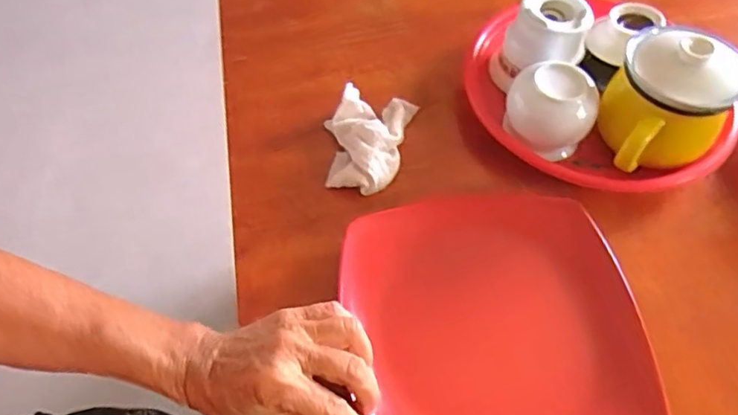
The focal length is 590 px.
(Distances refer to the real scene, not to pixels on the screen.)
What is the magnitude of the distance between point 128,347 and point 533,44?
16.12 inches

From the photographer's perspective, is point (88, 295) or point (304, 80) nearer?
point (88, 295)

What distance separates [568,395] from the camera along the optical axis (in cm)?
40.7

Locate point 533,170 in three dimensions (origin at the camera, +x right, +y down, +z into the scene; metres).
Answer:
(0.139, -0.031, 0.497)

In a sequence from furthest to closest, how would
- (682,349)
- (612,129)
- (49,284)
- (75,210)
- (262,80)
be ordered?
(75,210), (262,80), (612,129), (682,349), (49,284)

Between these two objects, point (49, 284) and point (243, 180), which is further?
point (243, 180)

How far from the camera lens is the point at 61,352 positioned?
35.8cm

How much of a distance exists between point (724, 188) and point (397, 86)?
0.966 ft

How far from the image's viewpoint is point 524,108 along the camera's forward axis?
1.612ft

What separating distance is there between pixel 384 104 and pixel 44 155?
94.5cm

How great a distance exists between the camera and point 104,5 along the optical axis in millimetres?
1601

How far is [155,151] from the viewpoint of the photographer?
115.3 centimetres

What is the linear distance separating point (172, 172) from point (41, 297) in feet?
2.704

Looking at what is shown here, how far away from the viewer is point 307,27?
2.000ft

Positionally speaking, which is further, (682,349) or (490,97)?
(490,97)

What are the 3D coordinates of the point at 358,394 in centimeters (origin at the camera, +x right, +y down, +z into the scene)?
(-0.7, 11.2, 35.7)

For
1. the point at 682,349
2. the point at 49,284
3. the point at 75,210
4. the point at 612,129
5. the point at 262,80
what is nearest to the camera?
the point at 49,284

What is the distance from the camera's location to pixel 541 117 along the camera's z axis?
48.1 centimetres

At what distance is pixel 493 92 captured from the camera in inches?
21.65

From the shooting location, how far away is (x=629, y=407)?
0.394m

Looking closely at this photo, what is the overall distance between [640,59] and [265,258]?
33.8 centimetres

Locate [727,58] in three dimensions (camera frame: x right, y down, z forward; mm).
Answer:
(272, -113, 444)

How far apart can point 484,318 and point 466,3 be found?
0.362 meters
